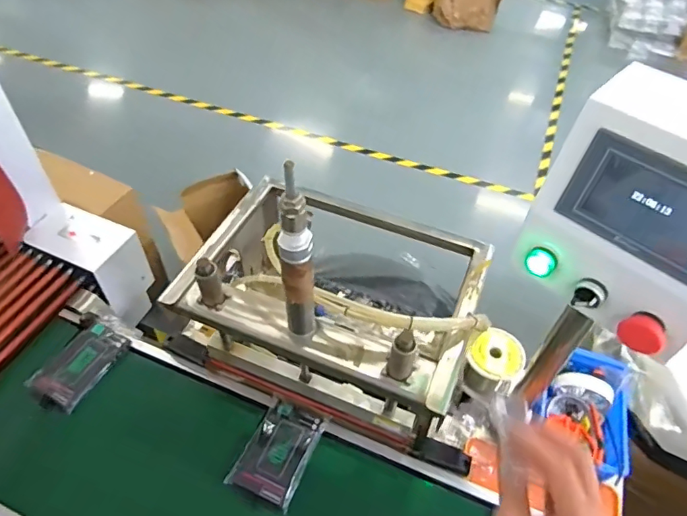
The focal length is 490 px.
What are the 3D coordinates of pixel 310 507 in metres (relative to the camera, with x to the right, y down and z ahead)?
(-0.051, 0.385, 0.756)

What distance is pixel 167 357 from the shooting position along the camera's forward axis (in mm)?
798

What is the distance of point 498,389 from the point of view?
0.853 meters

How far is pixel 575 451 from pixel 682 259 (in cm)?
19.6

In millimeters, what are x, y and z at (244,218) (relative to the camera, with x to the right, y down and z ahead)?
(-149, -59, 733)

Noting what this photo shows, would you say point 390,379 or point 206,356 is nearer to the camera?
point 390,379

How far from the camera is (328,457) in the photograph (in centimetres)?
77.8

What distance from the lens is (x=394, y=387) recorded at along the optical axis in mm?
579

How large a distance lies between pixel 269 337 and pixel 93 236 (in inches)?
21.17

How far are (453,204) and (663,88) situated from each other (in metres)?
1.857

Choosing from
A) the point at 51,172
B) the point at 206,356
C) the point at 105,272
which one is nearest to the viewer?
the point at 206,356

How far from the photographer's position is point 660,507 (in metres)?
1.239

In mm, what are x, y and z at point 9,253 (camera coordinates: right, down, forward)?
(-620, -9, 907)

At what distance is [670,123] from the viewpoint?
0.398m

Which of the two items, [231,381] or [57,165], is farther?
[57,165]

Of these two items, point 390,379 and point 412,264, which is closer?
point 390,379

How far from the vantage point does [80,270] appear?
3.045 feet

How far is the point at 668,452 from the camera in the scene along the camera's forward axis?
0.957 metres

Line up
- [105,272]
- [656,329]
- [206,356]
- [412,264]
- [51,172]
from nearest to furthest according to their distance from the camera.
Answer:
[656,329] < [206,356] < [105,272] < [51,172] < [412,264]

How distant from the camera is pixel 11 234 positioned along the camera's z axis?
90.3 cm

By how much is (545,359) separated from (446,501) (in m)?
0.262

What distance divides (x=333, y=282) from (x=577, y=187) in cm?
54.7

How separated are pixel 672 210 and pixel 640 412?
777 mm
